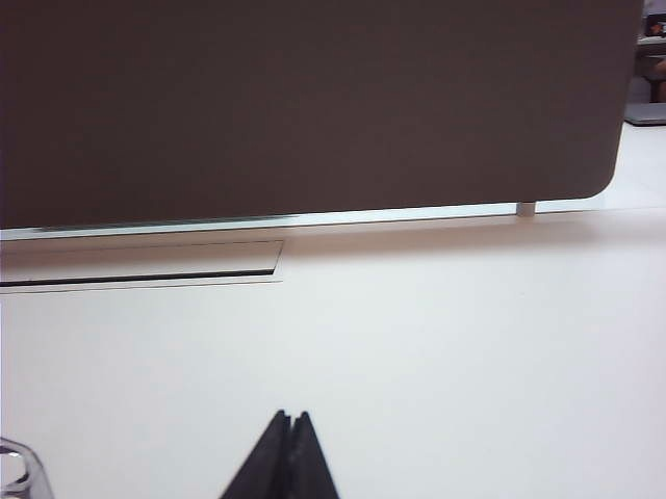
Along the camera's viewing axis, pixel 187,96 is 22 inches out.
The photo places pixel 53,96 at a depth of 22 inches.
The distance of pixel 53,96 from pixel 328,24 is about 13 inches.
The estimated depth of pixel 61,32 from the camera is 21 inches.
